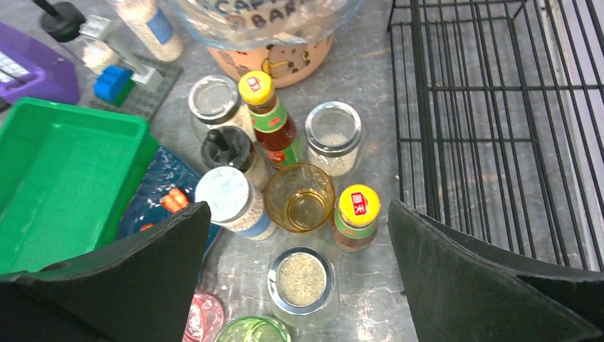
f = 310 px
**Question:** A box must be placed so both the bead jar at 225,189 and the yellow cap at 359,204 are to its right in the image. Which one should it sit just beside, the yellow cap at 359,204 or the bead jar?
**Answer:** the bead jar

**Question:** If you removed whichever of the bead jar or the yellow cap at 359,204 is further right in the image, which would remain?
**Answer:** the bead jar

